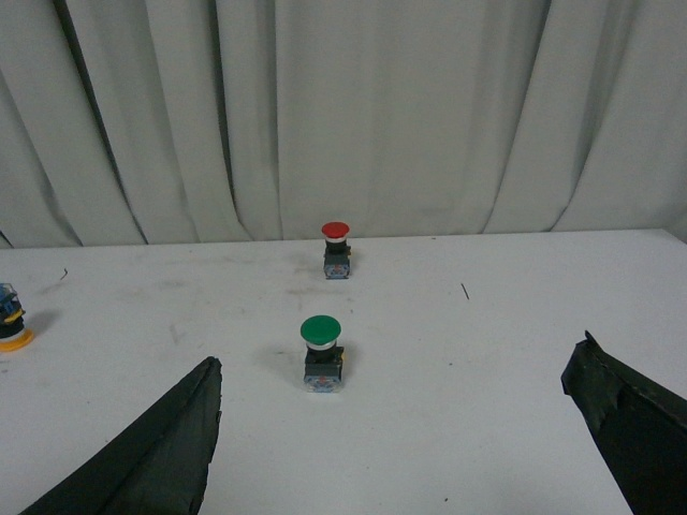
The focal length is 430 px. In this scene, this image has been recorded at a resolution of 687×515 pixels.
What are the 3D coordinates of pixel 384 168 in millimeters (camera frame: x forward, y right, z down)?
(628, 59, -138)

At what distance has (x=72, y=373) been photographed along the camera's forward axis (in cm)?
46.6

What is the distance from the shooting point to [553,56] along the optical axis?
1.818ft

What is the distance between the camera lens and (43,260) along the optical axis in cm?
67.9

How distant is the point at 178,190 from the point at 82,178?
140 mm

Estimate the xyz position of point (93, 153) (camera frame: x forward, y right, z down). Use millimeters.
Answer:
(610, -360, -157)

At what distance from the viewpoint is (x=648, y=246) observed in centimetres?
67.4

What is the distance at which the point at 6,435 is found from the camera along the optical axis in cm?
40.1

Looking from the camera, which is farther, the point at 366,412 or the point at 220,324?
the point at 220,324

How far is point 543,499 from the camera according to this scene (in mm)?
335

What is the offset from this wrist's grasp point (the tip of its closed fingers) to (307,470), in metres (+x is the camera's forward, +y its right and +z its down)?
(0.261, -0.039, 0.154)

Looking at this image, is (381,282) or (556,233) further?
(556,233)

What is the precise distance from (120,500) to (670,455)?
9.0 cm

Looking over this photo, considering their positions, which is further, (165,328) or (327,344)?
(165,328)

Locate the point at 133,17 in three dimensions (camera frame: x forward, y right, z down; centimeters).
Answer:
(51.7, -25.7, -30.0)

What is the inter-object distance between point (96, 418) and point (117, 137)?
1.243ft

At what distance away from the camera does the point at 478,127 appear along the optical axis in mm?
605

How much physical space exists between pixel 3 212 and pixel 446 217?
0.704 metres

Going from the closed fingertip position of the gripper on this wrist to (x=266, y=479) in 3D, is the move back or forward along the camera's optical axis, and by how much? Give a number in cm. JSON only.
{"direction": "forward", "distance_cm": 25.6}

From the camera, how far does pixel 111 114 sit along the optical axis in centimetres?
57.1

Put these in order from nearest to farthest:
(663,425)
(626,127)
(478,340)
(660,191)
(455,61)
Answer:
(663,425), (478,340), (455,61), (626,127), (660,191)

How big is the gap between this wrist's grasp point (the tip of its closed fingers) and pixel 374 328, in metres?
0.420

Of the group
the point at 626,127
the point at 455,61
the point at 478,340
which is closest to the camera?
the point at 478,340

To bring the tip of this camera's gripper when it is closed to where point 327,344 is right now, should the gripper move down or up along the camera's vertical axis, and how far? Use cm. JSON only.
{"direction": "down", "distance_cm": 5.3}

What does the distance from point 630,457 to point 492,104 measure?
23.30 inches

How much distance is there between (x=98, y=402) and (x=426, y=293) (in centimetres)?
40.2

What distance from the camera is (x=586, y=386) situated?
91mm
